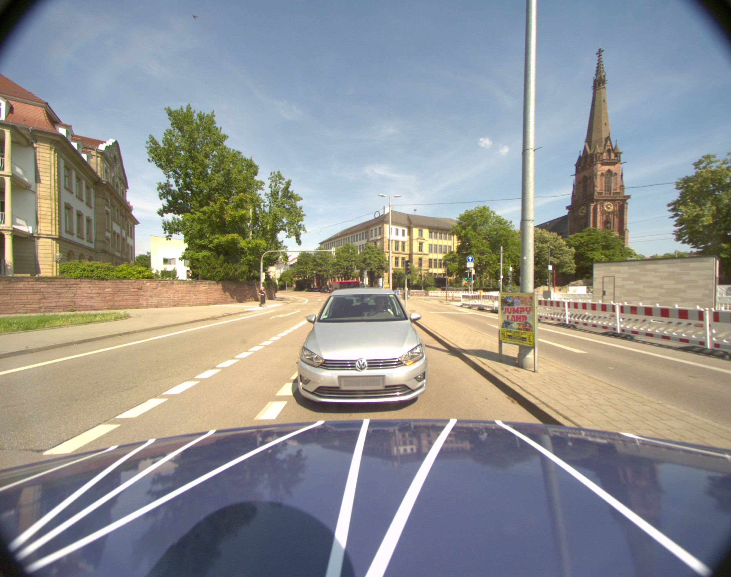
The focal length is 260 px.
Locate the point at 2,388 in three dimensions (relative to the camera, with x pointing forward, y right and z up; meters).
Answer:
(4.74, -6.74, -1.79)

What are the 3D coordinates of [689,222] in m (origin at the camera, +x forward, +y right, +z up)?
(34.97, 43.96, 9.31)

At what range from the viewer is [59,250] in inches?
939

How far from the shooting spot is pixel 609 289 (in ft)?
42.1

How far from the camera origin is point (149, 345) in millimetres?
8329

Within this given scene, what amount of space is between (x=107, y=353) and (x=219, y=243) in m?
19.8

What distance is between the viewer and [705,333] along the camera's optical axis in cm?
1038

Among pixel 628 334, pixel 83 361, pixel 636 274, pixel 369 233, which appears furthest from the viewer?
pixel 369 233

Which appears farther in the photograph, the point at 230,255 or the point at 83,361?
the point at 230,255

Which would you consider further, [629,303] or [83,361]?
[629,303]

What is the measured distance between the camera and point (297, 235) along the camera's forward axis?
29412mm

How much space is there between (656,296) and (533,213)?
1288 centimetres

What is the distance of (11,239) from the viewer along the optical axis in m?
20.4

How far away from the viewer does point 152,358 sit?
6.64 m

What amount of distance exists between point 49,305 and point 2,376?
15579 mm

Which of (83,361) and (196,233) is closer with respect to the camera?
(83,361)

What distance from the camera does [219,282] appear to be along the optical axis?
24929 millimetres

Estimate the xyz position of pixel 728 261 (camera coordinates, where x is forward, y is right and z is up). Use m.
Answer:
(33.50, 47.24, 3.86)

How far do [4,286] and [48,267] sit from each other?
12.4 metres

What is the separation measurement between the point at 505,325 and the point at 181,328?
13512mm

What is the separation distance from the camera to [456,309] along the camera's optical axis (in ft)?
67.3

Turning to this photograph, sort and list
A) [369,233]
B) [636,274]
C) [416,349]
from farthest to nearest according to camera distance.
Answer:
[369,233] → [636,274] → [416,349]

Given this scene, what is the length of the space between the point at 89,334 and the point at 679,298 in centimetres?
2382
